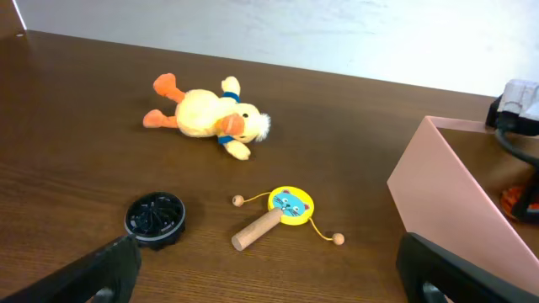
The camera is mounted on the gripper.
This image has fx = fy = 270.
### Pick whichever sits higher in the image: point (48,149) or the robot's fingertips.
point (48,149)

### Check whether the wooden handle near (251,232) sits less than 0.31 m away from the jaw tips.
yes

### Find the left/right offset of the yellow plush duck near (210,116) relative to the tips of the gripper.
0.073 m left

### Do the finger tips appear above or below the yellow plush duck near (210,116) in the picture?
below

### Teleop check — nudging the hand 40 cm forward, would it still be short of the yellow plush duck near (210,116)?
no

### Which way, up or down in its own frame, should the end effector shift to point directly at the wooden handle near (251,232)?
down

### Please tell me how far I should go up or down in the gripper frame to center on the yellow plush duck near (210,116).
0.037 m down

